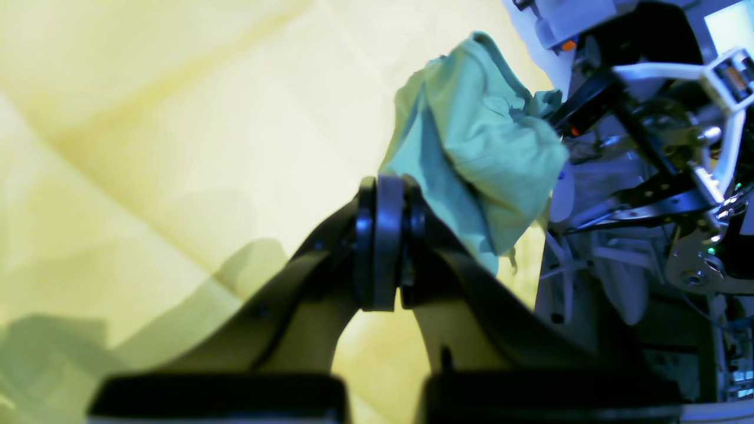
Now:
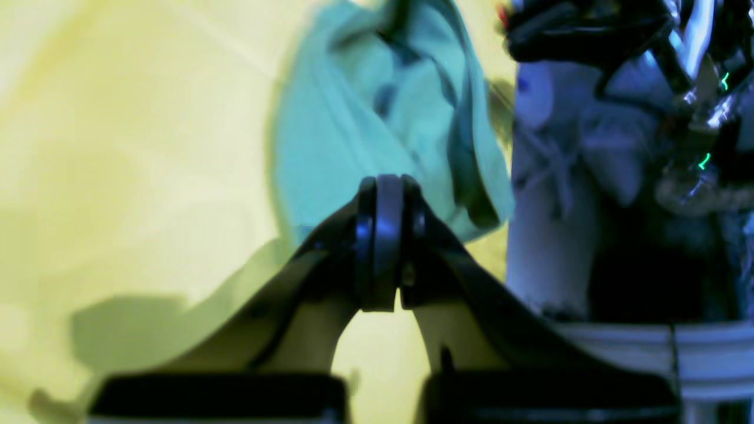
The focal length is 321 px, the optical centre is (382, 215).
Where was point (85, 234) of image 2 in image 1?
[258, 159]
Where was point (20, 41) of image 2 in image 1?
[254, 18]
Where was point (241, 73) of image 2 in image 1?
[374, 89]
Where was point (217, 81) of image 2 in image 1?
[358, 89]
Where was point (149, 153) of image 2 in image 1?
[308, 120]
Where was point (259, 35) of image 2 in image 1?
[390, 68]
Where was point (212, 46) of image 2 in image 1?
[360, 64]
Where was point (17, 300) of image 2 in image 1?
[205, 186]
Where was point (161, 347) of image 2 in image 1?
[283, 264]
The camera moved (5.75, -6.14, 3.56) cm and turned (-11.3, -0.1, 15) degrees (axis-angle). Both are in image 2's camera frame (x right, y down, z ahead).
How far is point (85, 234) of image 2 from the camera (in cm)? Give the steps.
In image 1: (258, 159)
Lens distortion: small
With the camera's turn undone = (258, 159) rotated by (11.3, 0.1, -15) degrees = (234, 128)
Shift in x = 234 - 85 = 149 px
Pixels from centre = 234 - 382 = -148 px
Depth = (focal length × move right - pixels from centre × move ahead) / shift = (321 × 5.75 - (-148) × 3.56) / 149 = (1845.75 - (-526.88)) / 149 = 2372.63 / 149 = 15.9 cm
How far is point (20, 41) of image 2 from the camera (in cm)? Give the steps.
In image 1: (254, 18)
Lens distortion: too large to triangulate
Depth by eye ≈ 15.8 cm
